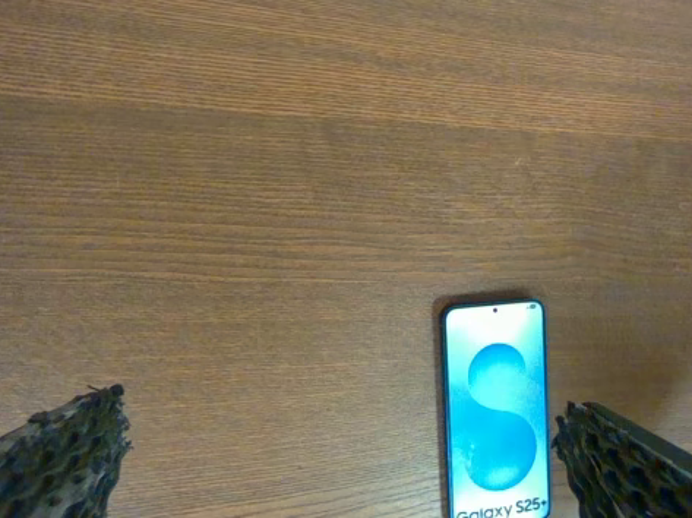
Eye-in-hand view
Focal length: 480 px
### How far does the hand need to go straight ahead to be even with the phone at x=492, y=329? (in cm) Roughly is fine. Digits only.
20

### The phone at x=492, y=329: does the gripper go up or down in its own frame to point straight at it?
down

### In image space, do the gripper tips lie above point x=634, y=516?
yes

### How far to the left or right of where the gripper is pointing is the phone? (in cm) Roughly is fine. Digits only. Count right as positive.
10

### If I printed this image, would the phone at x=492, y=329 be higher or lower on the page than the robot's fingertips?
higher

